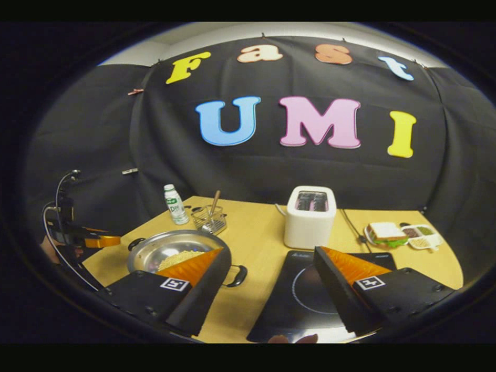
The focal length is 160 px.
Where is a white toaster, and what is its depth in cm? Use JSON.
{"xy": [311, 203], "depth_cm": 46.0}
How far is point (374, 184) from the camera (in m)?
0.641
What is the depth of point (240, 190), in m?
0.835
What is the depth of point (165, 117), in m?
0.596
